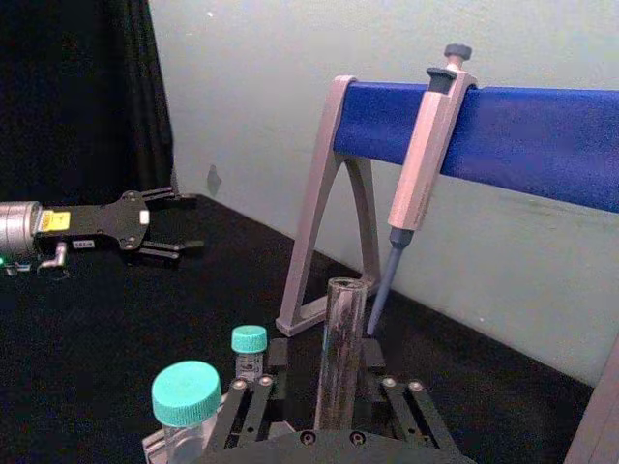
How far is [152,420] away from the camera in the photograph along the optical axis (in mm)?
321

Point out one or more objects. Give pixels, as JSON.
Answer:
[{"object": "tube", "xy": [340, 338]}]

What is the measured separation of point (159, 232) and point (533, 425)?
620 mm

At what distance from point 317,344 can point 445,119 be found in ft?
0.877

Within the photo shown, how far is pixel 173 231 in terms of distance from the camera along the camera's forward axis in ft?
2.316

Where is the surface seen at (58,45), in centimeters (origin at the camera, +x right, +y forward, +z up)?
(-53.2, 80.7, 39.9)

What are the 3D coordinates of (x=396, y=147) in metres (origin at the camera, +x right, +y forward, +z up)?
(0.076, 0.325, 0.073)

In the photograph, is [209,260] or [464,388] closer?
[464,388]

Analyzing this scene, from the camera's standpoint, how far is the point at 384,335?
0.434 metres

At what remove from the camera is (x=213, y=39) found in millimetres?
713

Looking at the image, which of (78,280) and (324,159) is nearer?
(324,159)

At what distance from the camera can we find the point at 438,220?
17.74 inches

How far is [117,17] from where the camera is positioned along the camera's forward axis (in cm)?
84.6

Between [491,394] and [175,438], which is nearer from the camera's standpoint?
[175,438]

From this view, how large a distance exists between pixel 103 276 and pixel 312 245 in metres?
0.333

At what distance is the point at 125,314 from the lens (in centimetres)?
46.3

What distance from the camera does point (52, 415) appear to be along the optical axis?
0.325 metres

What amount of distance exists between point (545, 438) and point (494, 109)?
0.878 ft
